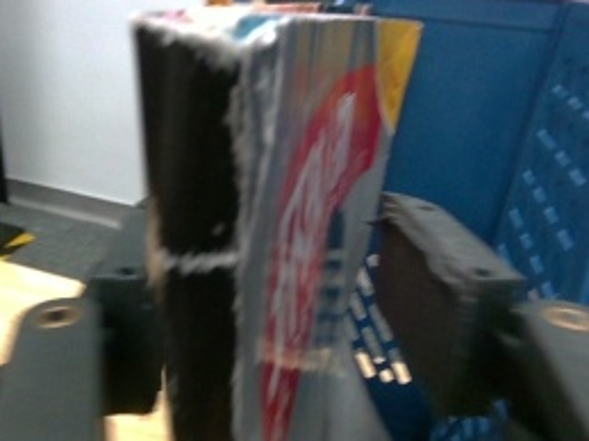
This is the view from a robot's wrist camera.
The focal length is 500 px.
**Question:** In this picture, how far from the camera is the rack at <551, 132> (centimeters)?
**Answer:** Roughly 19.7 cm from the viewpoint.

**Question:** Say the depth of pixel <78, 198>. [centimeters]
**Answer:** Roughly 165.6 cm from the viewpoint.

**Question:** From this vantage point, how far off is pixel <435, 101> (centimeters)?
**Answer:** It's about 23.1 cm away.

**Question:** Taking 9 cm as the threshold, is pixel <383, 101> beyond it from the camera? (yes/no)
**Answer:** Yes

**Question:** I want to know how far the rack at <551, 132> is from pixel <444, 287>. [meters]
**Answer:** Roughly 0.146 m.

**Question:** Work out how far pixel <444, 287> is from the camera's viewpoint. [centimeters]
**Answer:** The depth is 7.9 cm.

